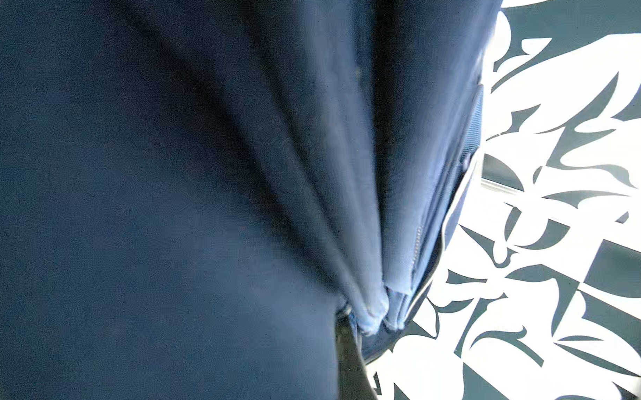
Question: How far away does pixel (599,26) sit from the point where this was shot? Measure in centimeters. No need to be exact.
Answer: From the viewpoint of this photo, pixel (599,26) is 33 centimeters away.

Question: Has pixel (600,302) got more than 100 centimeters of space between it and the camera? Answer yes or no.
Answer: No.

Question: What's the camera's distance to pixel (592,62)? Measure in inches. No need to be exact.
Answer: The z-distance from the camera to pixel (592,62) is 15 inches.

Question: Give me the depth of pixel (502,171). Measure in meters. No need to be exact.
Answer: In camera coordinates, pixel (502,171) has a depth of 0.69 meters.

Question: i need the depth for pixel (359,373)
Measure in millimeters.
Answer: The distance from the camera to pixel (359,373) is 63 millimeters.

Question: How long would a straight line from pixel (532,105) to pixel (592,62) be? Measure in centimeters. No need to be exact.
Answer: In the real scene, pixel (532,105) and pixel (592,62) are separated by 11 centimeters, point to point.

